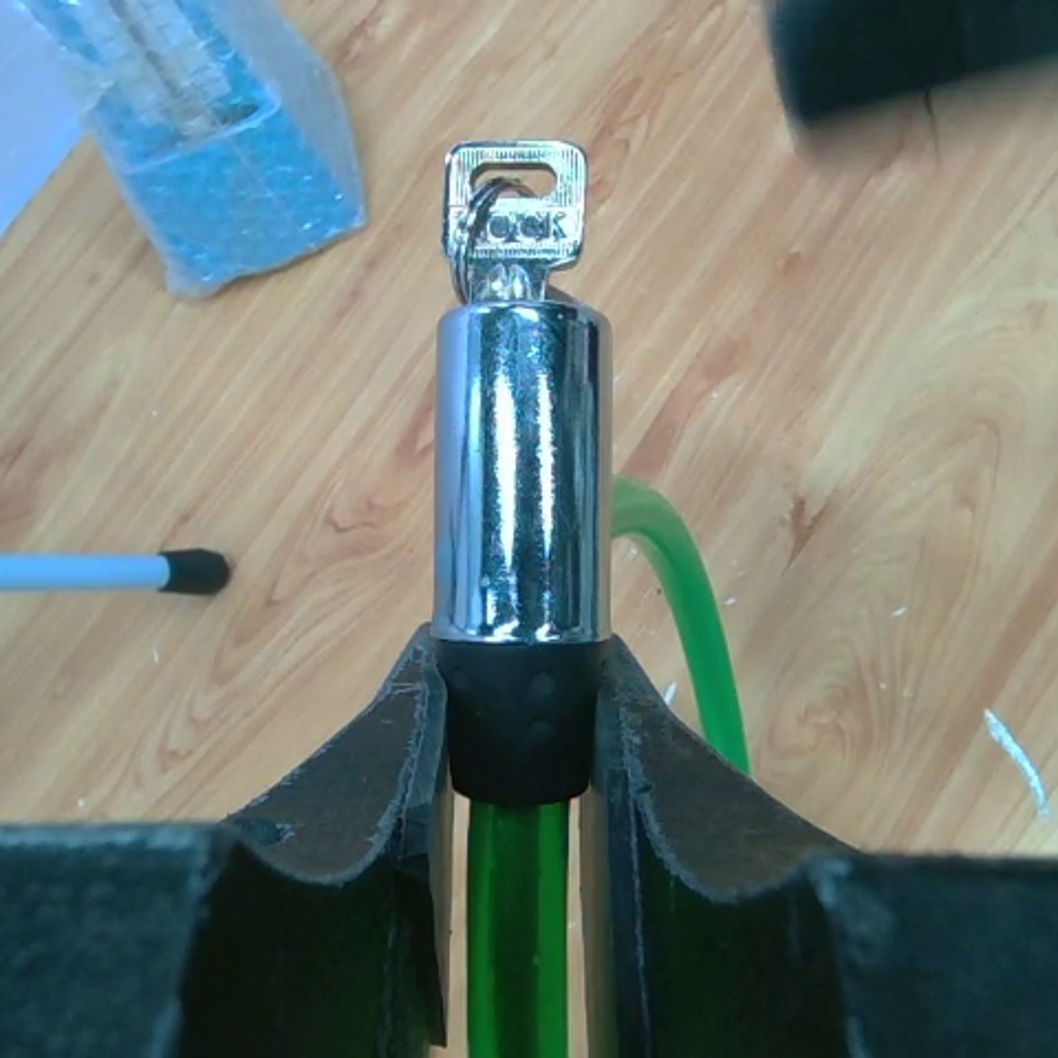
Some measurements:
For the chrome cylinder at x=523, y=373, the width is 2.0 cm.
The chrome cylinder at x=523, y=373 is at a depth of 10.9 cm.
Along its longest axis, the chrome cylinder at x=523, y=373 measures 3.9 cm.
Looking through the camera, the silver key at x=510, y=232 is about 11.6 cm away.
